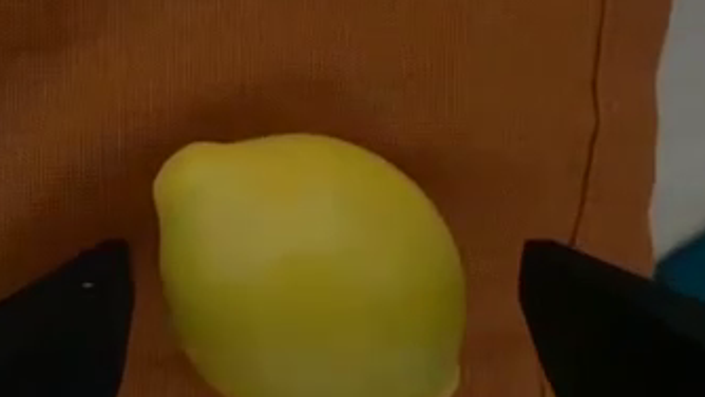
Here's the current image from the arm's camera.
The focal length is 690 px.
From the lens, the lemon at column 309, row 281 is about 93 millimeters away.
The surface at column 621, row 30 sits deeper in the scene than the surface at column 435, row 275, by 34 millimeters.
The actual distance between the surface at column 518, row 3 and the surface at column 621, row 30 is close to 23 millimeters.
From the lemon at column 309, row 281 to the surface at column 372, row 343 it is 13 millimeters.
A string stretched from the surface at column 663, row 85 to the surface at column 435, row 275 would measure 80 millimeters.
